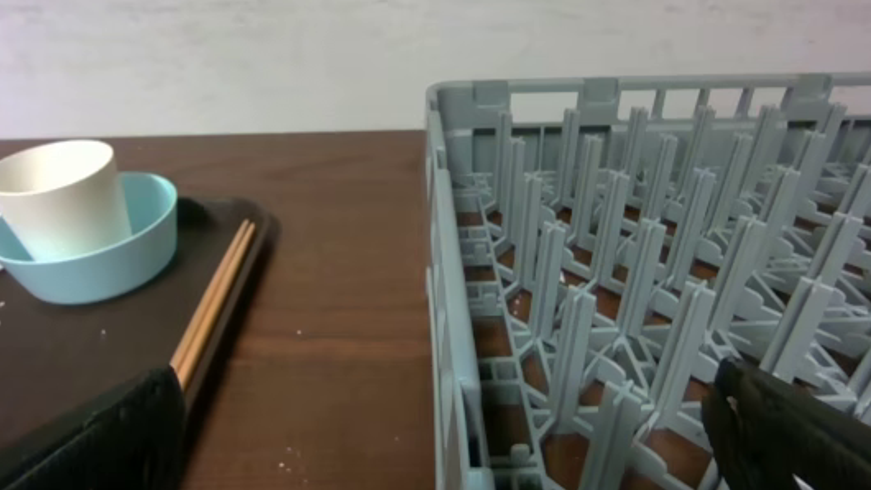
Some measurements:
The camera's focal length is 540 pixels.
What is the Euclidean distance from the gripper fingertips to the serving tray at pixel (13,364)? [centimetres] 33.6 centimetres
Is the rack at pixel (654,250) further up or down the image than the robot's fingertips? up
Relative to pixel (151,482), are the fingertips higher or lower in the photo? higher
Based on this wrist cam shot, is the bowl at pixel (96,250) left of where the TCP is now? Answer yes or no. yes
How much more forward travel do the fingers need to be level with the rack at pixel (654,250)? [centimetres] 17.3 centimetres
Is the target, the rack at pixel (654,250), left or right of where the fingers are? right
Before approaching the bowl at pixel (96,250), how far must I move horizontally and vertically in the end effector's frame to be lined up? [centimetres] left by 21.7 centimetres, down by 8.9 centimetres
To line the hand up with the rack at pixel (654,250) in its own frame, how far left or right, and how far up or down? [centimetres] right by 11.3 centimetres, down by 6.1 centimetres
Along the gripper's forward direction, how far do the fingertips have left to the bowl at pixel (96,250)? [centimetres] 22.3 centimetres
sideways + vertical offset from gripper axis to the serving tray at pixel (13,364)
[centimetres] left by 25.1 centimetres, down by 13.9 centimetres
